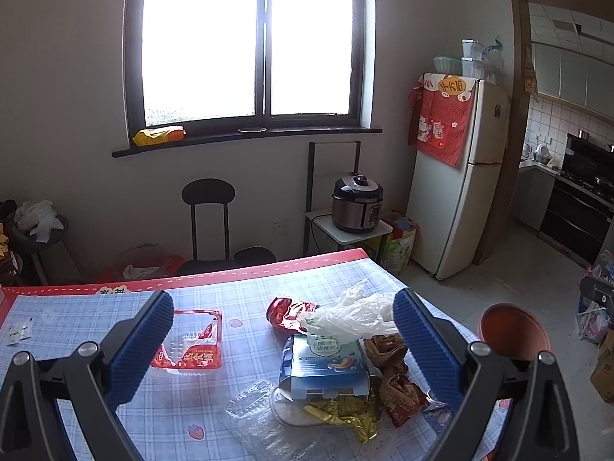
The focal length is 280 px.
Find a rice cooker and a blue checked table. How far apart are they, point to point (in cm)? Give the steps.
Rice cooker: at (357, 202), depth ≈ 136.6 cm
Blue checked table: at (60, 323), depth ≈ 45.7 cm
Difference in the image plane ≈ 96.4 cm
Depth difference = 136.6 - 45.7 = 90.9 cm
Distance = √(difference in the image plane² + depth difference²) = √(96.4² + 90.9²) = 132.5 cm
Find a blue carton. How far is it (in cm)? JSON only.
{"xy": [322, 365], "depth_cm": 37.3}
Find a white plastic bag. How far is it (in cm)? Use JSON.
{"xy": [354, 313], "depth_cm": 37.1}
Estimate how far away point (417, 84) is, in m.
1.539
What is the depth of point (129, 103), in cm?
111.7
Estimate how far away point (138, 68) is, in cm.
106.1
